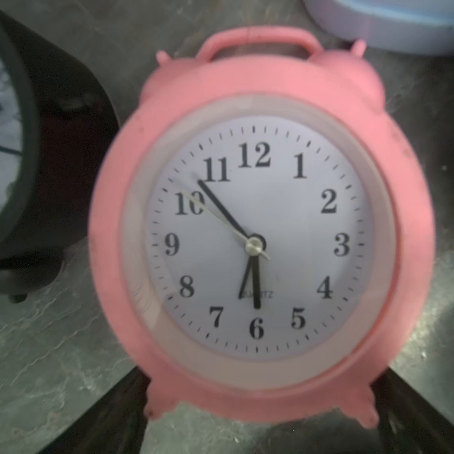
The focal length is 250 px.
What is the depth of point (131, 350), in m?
0.079
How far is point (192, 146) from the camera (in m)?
0.080
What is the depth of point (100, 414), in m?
0.068
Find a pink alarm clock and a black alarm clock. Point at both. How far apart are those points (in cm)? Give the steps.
Pink alarm clock: pixel (261, 224), depth ≈ 8.3 cm
Black alarm clock: pixel (11, 125), depth ≈ 9.1 cm
Offset in the image plane ≈ 9.6 cm
Depth offset = 9.1 − 8.3 = 0.8 cm
Total distance = √(offset in the image plane² + depth offset²) = √(9.6² + 0.8²) = 9.6 cm
